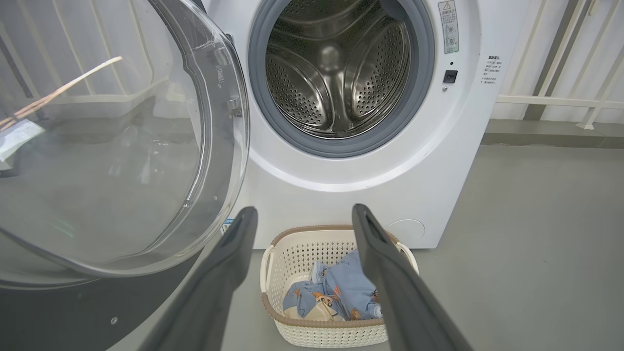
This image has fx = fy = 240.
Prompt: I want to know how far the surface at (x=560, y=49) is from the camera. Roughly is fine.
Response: About 1.14m from the camera.

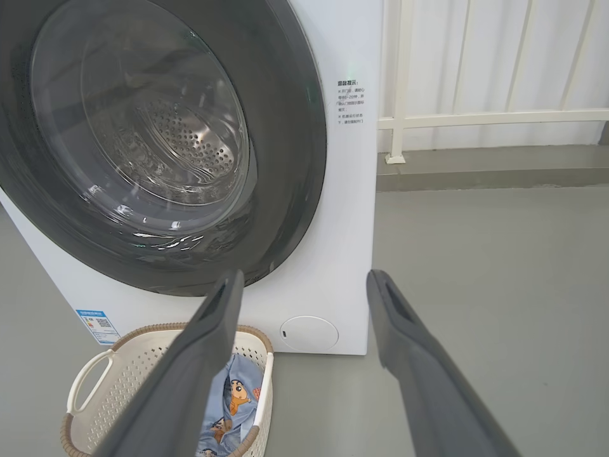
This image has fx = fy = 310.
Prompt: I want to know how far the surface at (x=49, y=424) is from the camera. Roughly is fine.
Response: About 0.53m from the camera.

